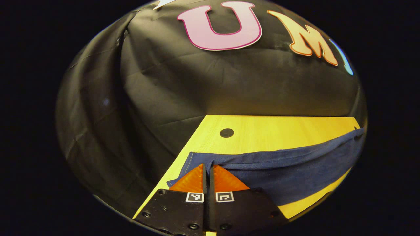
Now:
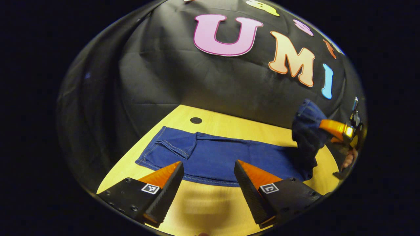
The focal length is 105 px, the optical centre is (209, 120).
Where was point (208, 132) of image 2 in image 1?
[242, 148]
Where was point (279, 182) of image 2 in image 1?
on the gripper
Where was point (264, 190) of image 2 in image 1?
on the gripper
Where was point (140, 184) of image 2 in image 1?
on the gripper
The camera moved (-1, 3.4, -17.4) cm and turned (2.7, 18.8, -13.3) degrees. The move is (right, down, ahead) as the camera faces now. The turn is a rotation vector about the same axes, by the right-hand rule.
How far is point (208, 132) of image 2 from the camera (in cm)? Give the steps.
Same point in image 1: (242, 148)
Lens distortion: too large to triangulate
Depth by eye ≈ 40.9 cm
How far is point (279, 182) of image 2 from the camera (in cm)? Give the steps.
Same point in image 1: it moves with the camera, so can't triangulate
Depth by eye ≈ 6.4 cm
